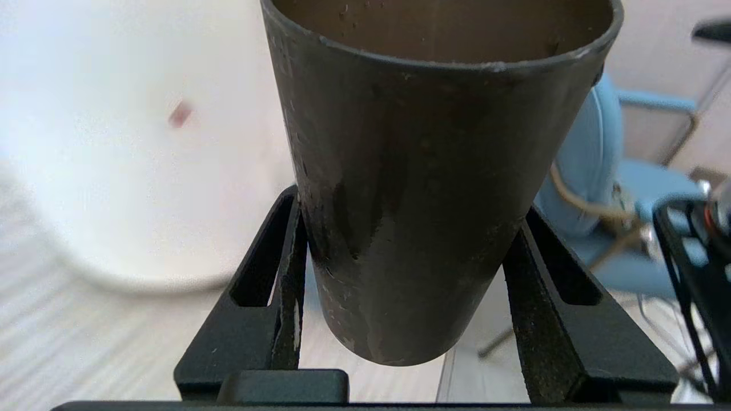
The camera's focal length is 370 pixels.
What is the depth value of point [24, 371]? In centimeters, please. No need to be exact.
24 cm
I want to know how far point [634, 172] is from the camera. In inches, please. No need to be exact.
38 in
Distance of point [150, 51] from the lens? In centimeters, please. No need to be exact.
18 cm
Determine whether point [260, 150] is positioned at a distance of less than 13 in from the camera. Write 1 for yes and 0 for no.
1
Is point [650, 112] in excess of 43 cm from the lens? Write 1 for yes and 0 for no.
1
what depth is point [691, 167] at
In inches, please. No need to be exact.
44 in
